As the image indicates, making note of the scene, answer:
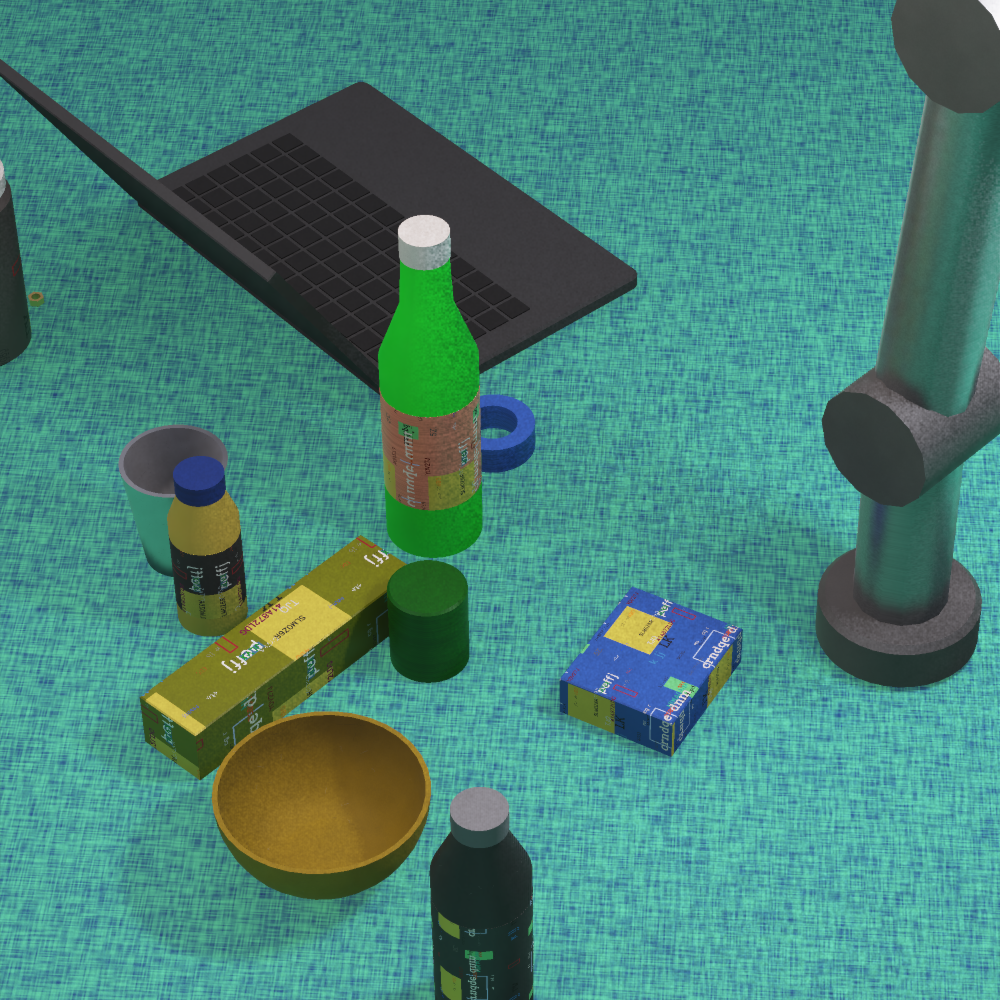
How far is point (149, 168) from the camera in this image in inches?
89.72

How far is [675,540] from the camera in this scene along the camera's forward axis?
1.988 metres

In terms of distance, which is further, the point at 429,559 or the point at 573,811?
the point at 429,559

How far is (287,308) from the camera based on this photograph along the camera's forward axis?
6.626ft

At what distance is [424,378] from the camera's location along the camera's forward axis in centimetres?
188.4

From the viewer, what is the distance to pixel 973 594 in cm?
189.9

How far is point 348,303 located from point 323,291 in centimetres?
2.2

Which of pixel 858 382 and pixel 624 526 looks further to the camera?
pixel 624 526

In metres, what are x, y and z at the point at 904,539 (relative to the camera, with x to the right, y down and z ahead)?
(0.231, 0.023, 1.835)

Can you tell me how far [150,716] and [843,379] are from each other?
0.536m

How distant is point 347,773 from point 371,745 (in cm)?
2.4

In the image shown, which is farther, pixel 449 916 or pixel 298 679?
pixel 298 679

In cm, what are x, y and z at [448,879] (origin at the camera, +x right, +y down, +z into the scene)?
(-2.6, 19.3, 163.3)

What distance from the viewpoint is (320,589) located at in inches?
74.96

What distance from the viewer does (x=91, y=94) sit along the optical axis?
234.7 cm

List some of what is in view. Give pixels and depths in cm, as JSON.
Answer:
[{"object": "laptop", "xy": [347, 217], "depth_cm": 221.3}]

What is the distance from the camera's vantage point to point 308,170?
2.255 m

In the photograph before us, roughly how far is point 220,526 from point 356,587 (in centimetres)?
9.1
